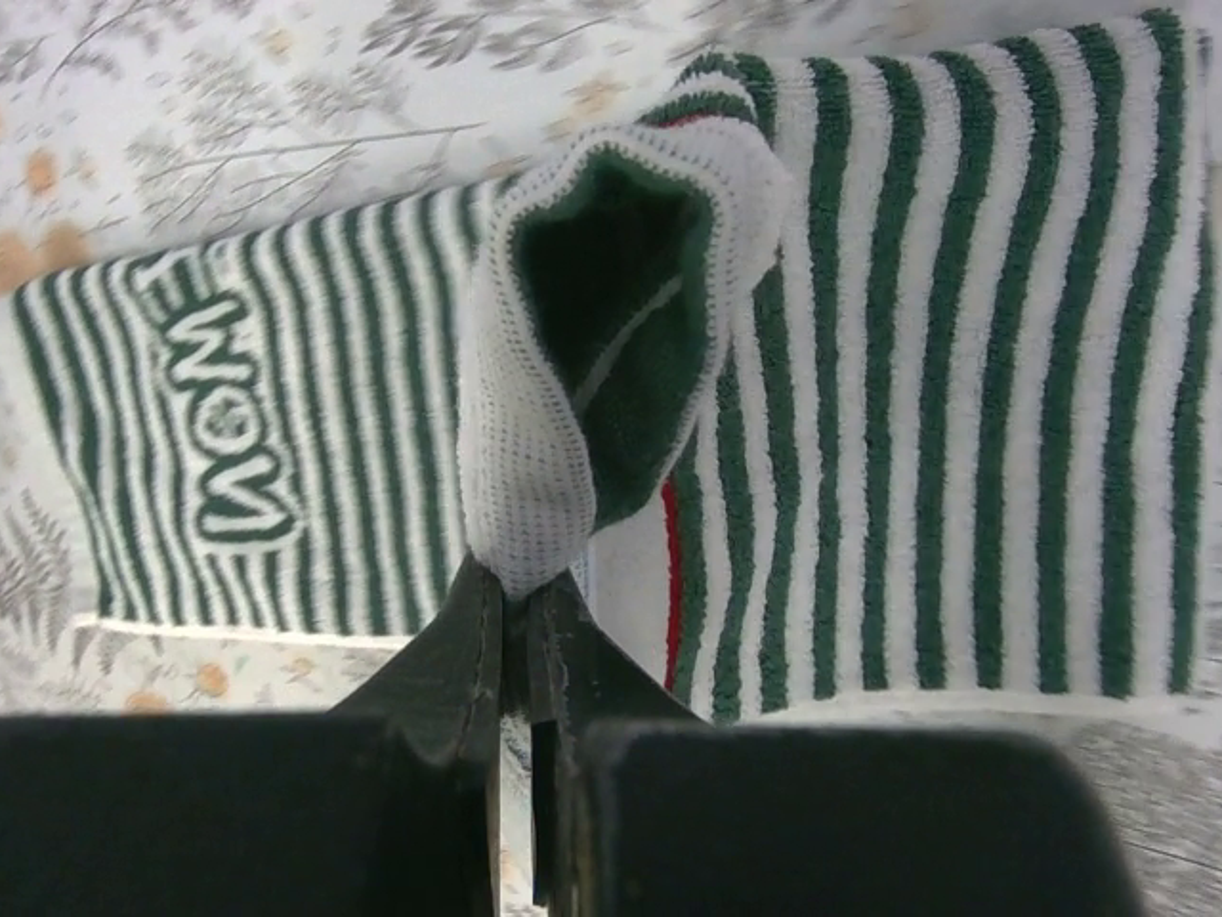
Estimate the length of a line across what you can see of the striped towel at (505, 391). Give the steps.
Real size ~ 44.9 cm
Edges: (47, 418), (1206, 351)
Apparent size = sqrt((1206 - 47)**2 + (418 - 351)**2) = 1161 px
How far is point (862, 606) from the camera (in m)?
0.27
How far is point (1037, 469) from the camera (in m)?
0.25
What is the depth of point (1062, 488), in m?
0.25
